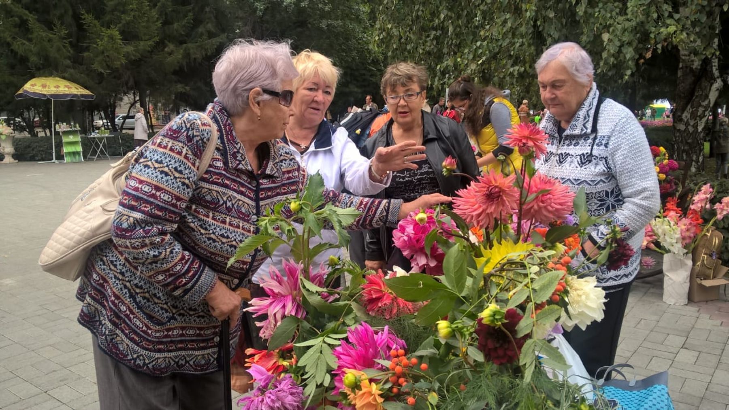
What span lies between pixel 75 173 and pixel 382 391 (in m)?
15.1

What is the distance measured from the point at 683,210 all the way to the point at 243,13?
19831mm

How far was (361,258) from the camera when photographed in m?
3.11

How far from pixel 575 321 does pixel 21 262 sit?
6488 mm

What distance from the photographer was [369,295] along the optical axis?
54.6 inches

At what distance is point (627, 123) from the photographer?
7.41 feet

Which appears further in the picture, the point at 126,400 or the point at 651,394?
the point at 126,400

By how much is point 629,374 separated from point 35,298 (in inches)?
188

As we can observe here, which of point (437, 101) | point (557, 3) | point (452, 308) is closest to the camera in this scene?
point (452, 308)

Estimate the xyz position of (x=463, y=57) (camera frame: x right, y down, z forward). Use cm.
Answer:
(152, -226, 894)

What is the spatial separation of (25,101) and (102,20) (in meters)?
3.75

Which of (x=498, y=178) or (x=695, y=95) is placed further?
(x=695, y=95)

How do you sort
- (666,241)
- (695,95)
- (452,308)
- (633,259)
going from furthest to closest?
1. (695,95)
2. (666,241)
3. (633,259)
4. (452,308)

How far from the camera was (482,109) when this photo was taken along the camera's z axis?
16.7ft

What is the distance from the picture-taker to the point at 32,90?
1579 cm

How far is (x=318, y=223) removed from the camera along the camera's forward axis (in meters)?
1.32

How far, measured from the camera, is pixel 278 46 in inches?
73.2

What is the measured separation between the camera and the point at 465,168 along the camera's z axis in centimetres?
293

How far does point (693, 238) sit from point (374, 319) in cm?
446

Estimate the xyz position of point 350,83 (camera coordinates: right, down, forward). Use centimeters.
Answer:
(-62, -555, 2655)

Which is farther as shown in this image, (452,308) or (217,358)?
(217,358)

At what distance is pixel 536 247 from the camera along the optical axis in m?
1.21

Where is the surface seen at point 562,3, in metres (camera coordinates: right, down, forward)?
(2.50, -2.56, 7.38)
